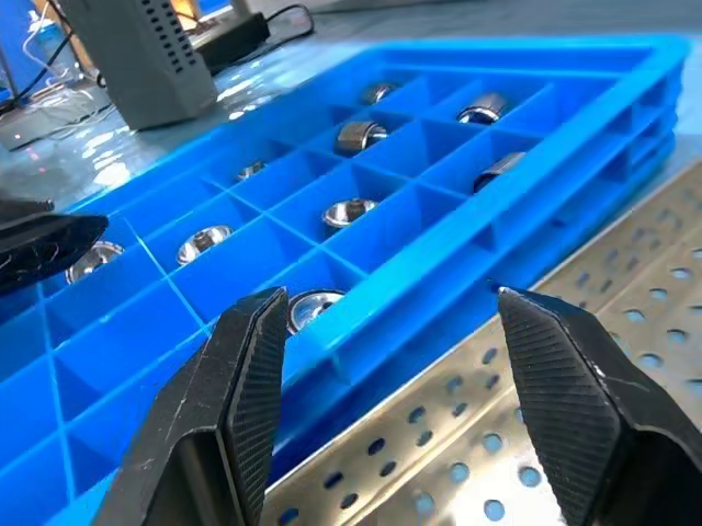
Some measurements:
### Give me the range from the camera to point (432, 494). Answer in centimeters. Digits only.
12.8

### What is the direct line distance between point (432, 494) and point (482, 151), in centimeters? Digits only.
15.4

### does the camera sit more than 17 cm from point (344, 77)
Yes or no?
yes

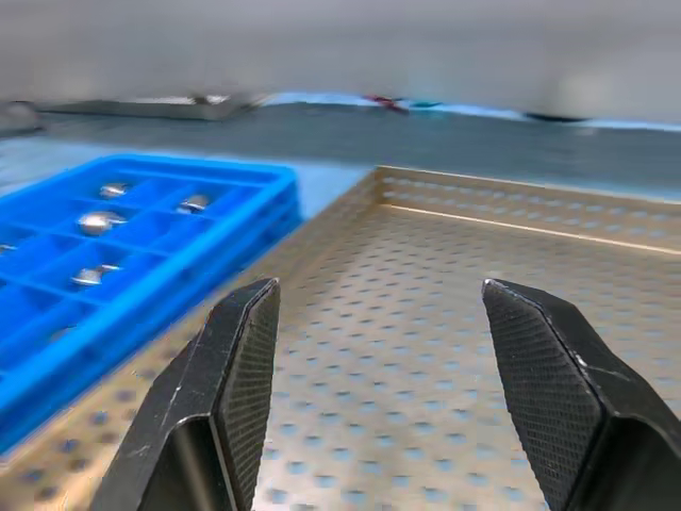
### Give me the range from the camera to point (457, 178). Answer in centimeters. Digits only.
38.8

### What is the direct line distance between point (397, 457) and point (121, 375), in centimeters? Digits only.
13.4

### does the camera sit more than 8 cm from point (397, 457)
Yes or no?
yes

